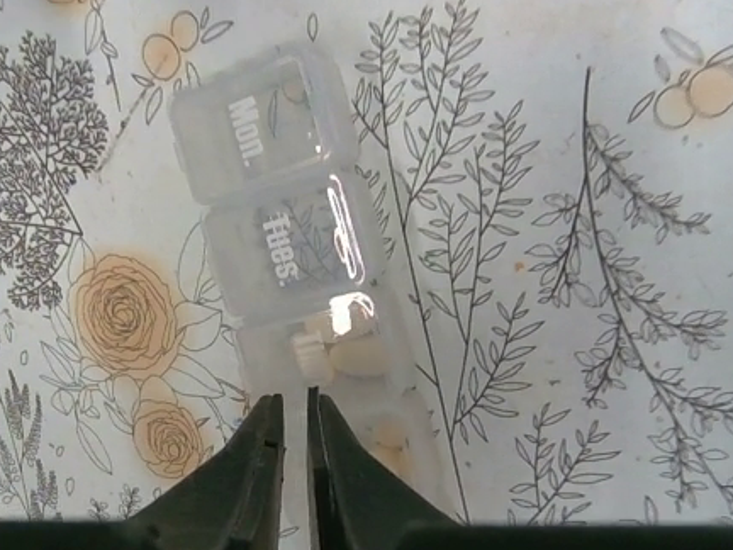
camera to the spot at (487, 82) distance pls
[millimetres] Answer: Close to 161 millimetres.
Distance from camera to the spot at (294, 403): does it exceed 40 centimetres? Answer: no
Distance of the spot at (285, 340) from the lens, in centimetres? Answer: The camera is 18.7 centimetres from the spot at (285, 340).
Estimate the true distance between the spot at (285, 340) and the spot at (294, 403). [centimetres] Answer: My estimate is 1.9 centimetres.
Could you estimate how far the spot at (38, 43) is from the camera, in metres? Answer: Close to 0.194 metres.
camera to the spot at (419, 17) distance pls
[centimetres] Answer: Approximately 16.3 centimetres.
